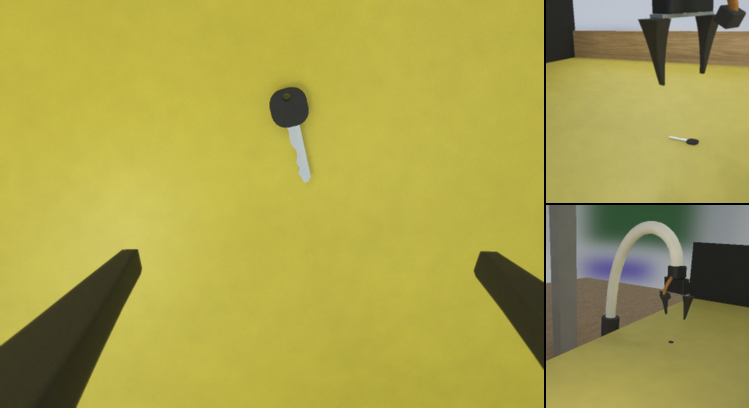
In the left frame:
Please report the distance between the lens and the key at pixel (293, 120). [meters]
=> 0.187 m
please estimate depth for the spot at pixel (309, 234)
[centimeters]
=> 22.6 cm
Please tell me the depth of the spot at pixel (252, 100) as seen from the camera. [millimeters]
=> 186 mm
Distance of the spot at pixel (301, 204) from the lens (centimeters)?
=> 21.5 cm
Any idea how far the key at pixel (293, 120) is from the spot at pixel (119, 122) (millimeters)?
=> 94 mm
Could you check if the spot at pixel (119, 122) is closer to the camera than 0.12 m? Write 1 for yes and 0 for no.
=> 0
